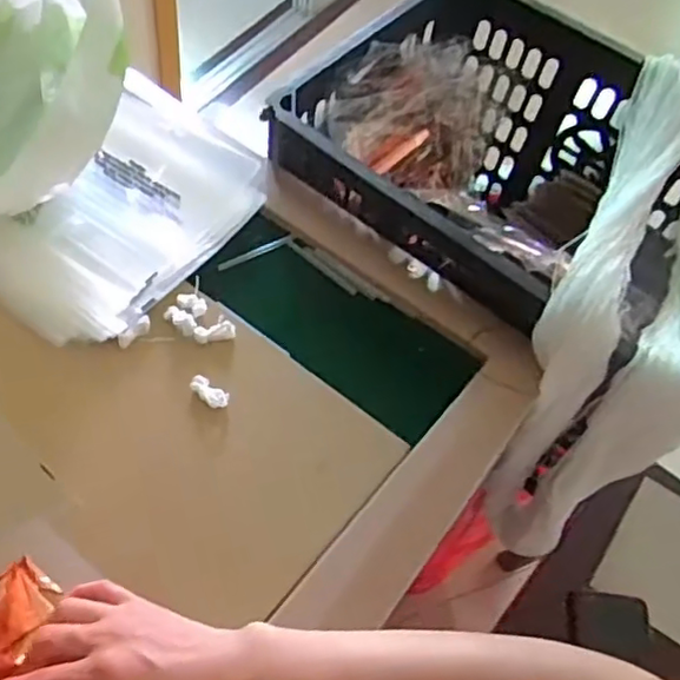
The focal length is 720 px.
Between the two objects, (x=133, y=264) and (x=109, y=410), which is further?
(x=133, y=264)

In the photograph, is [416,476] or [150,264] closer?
[416,476]

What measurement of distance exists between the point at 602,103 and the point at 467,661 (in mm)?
608

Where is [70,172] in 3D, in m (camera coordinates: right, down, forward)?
(-0.238, -0.147, 0.612)

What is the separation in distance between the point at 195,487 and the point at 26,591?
137 mm

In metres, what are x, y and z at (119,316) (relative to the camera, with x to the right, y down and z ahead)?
(-0.181, -0.019, 0.567)

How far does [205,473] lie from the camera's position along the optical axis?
51.2 cm

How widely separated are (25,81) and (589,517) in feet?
2.511

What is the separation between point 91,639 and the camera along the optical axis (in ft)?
1.287

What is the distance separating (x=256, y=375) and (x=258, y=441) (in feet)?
0.191

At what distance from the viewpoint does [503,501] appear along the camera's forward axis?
0.744 metres

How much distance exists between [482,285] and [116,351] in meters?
0.309

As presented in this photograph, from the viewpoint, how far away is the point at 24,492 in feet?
1.596

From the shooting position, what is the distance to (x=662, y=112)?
0.716 m

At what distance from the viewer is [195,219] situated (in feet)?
2.082

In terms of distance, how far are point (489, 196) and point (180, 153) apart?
1.458 feet

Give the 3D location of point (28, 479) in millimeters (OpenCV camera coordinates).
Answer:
(-229, 103, 492)

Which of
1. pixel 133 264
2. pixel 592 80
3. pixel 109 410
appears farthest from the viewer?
pixel 592 80

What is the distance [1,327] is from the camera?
55.1 cm

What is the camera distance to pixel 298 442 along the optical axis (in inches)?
21.04

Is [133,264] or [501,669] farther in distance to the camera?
[133,264]

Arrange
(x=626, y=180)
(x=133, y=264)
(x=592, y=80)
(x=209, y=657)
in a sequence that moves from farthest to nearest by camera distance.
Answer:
(x=592, y=80)
(x=626, y=180)
(x=133, y=264)
(x=209, y=657)

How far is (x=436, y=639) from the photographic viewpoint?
42.6cm
